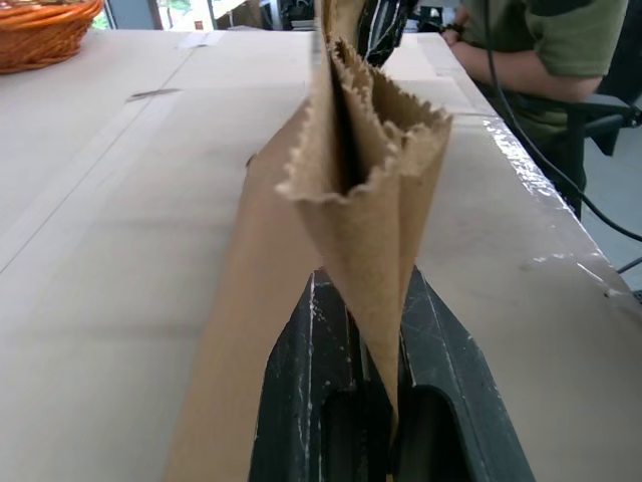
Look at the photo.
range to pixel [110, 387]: 6.8 inches
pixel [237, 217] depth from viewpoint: 10.4 inches
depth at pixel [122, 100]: 16.3 inches
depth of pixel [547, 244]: 9.8 inches
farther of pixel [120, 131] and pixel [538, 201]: Pixel [120, 131]
